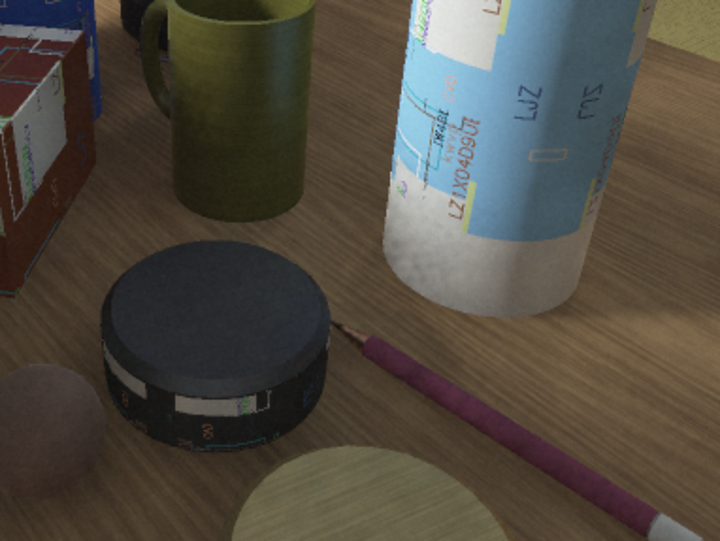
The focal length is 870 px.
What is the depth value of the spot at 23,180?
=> 35.1 centimeters
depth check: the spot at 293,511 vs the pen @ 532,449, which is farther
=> the pen @ 532,449
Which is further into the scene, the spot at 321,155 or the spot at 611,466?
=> the spot at 321,155
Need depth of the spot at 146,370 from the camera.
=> 29.3 centimeters
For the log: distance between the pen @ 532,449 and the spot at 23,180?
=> 22.3 centimeters
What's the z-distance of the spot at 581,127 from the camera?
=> 33.3 centimeters
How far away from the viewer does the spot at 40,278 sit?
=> 37.4 centimeters
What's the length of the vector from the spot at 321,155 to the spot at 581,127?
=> 17.6 centimeters
